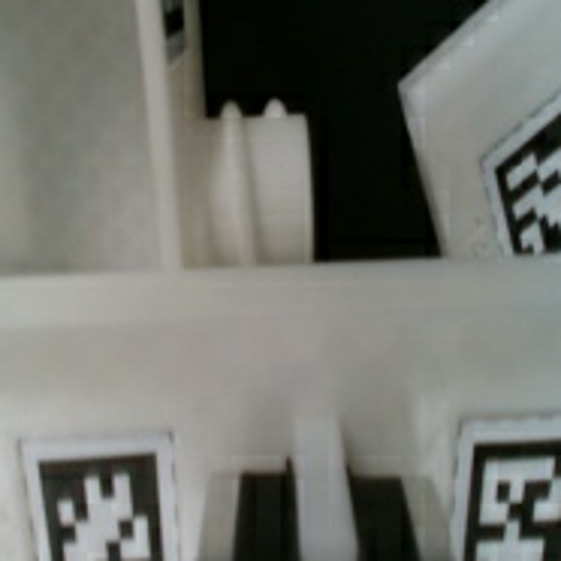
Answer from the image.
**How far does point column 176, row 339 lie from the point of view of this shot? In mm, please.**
73mm

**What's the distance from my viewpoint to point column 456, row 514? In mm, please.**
81mm

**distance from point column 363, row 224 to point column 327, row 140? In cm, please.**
1.7cm

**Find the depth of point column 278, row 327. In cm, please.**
7.3cm

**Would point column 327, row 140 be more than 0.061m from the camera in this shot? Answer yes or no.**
Yes

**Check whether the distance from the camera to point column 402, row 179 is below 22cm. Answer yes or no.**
Yes

